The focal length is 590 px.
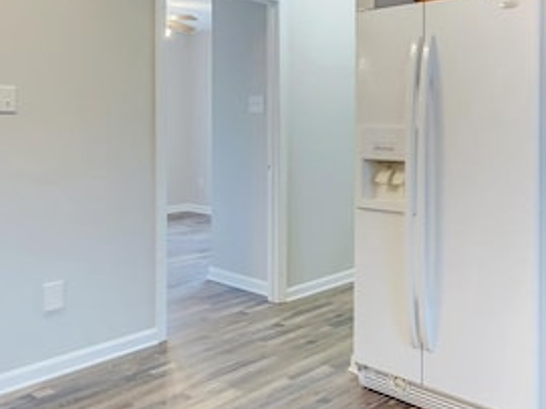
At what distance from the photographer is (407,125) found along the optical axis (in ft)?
7.80

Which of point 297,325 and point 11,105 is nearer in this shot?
point 11,105

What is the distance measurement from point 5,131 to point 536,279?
7.97ft

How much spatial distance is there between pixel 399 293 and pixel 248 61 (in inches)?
92.1

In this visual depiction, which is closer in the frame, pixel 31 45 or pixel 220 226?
pixel 31 45

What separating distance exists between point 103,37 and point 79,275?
3.99 feet

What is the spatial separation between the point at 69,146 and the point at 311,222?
171 cm

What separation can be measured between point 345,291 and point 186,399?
1.74 metres

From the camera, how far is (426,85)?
226 centimetres

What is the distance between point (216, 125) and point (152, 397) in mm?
2248

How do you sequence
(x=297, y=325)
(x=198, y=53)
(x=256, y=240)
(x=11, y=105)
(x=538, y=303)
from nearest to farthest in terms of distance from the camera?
(x=538, y=303) → (x=11, y=105) → (x=297, y=325) → (x=256, y=240) → (x=198, y=53)

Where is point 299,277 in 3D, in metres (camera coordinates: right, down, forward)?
(0.21, 0.49, 4.24)

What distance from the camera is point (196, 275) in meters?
5.06

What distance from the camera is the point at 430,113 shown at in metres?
2.29

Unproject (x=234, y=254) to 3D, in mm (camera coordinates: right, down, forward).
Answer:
(-243, 354, 4631)

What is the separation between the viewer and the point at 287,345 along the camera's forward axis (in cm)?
344

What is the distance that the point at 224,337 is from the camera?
11.9ft

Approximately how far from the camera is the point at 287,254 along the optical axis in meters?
4.14

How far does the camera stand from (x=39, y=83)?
10.0ft

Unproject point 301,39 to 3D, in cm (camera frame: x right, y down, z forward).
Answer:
(20, -115, 402)

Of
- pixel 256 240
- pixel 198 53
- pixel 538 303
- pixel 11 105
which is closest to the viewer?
pixel 538 303

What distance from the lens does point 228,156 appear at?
4.56 metres
